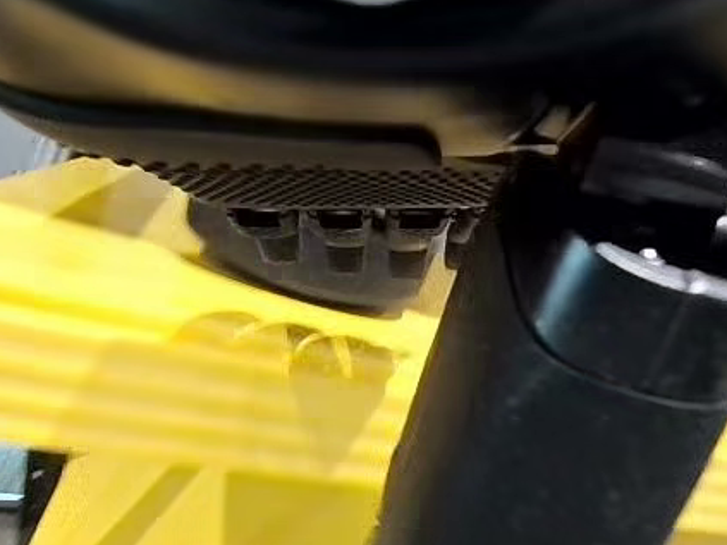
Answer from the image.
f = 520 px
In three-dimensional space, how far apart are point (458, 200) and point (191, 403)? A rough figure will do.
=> Roughly 4 in.
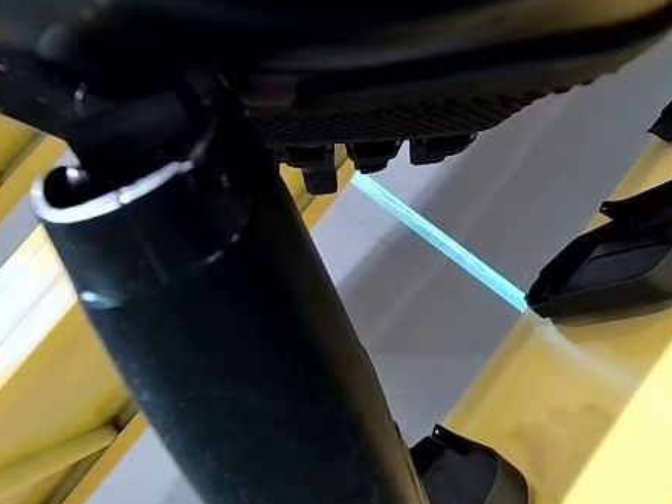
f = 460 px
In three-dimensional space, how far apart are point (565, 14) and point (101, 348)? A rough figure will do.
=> Roughly 15 in.
